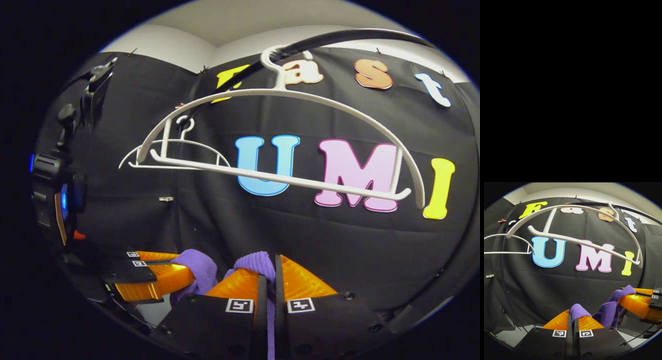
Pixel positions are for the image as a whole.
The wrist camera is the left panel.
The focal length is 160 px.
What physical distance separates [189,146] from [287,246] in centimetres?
82.7

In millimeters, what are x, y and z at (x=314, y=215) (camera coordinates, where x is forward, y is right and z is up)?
(546, 280, -154)

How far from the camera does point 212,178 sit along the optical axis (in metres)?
0.84

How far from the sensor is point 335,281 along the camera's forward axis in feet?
1.51

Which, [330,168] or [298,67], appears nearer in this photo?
[330,168]

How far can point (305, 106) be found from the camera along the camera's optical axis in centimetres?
59.4

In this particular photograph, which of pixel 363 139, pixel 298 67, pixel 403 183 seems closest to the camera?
pixel 403 183

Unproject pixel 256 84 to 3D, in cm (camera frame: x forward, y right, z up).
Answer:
(73.1, 6.7, 58.9)

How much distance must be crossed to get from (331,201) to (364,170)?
0.18m

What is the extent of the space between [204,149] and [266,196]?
46.0 cm

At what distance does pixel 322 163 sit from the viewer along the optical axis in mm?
549

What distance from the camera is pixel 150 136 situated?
193 mm

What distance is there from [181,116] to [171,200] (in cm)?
58.3

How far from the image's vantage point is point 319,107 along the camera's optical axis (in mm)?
559

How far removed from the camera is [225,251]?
0.83m

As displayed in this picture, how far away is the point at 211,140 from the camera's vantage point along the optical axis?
88.7 cm

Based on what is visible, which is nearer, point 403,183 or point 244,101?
point 403,183
